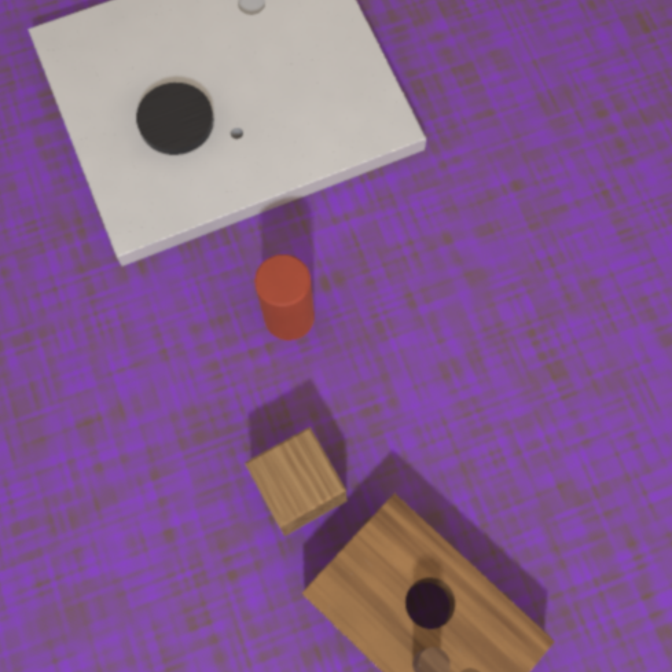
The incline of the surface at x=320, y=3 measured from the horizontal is 0 deg.
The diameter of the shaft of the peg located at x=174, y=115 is 4.0cm.
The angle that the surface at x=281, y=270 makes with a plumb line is 90 deg.
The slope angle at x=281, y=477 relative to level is 0 deg.
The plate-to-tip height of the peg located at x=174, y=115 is 0.6cm.
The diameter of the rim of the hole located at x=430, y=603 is 2.3cm.
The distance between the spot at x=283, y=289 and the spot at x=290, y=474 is 8.5cm.
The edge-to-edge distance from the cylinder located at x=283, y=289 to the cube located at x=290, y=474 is 5.3cm.
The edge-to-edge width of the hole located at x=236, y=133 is 0.7cm.
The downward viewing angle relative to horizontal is 72 deg.
